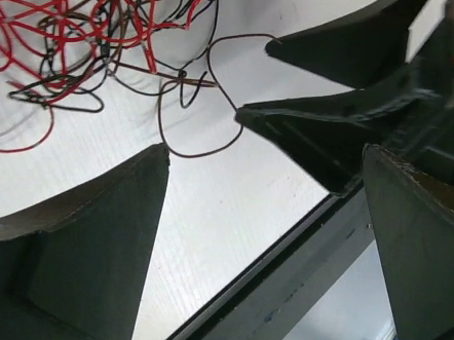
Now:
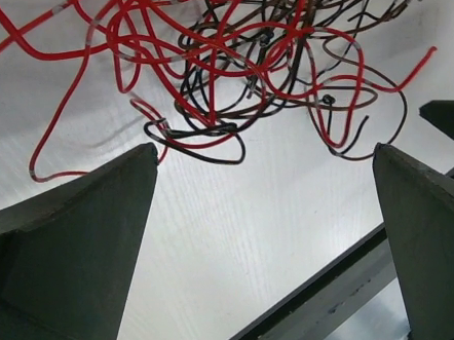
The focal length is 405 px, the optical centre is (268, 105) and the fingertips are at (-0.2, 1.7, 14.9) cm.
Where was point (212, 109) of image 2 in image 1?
[64, 71]
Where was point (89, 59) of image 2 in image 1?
out of view
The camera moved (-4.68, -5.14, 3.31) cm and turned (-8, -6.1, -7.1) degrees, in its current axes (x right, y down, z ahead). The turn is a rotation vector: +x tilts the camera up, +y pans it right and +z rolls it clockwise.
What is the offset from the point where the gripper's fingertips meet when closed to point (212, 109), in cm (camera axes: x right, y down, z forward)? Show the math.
In image 1: (64, 71)
Lens distortion: small
Without the rotation = (64, 71) rotated by (8, 6.1, 7.1) degrees = (120, -6)
Parallax in y = -6 - 109 = -115 px
Pixels from centre = -6 - 105 = -111 px
Depth = (focal length · move down - pixels from centre · move ahead) / parallax = (405 · (-5.14) - (-111) · 3.31) / (-115) = (-2081.7 - (-367.41)) / (-115) = -1714.29 / (-115) = 14.9 cm
Right of the camera = (x - centre x) · depth / focal length = (212 - 268) · 14.9 / 405 = -2.1 cm
Down from the camera = (y - centre y) · depth / focal length = (109 - 105) · 14.9 / 405 = 0.1 cm
Offset = (right, down, depth) - fingertips = (-2.1, 0.1, 14.9) - (-0.2, 1.7, 14.9) = (-1.9, -1.6, 0.0) cm
Would the fingertips close on that exact spot? maybe
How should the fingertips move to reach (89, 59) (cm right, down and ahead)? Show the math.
In image 1: out of view, so can't triangulate
Depth by eye ≈ 14.4 cm
Right of the camera = (x - centre x) · depth / focal length = (89 - 268) · 14.4 / 405 = -6.4 cm
Down from the camera = (y - centre y) · depth / focal length = (59 - 105) · 14.4 / 405 = -1.6 cm
Offset = (right, down, depth) - fingertips = (-6.4, -1.6, 14.4) - (-0.2, 1.7, 14.9) = (-6.2, -3.3, -0.5) cm
Would the fingertips close on that exact spot? no
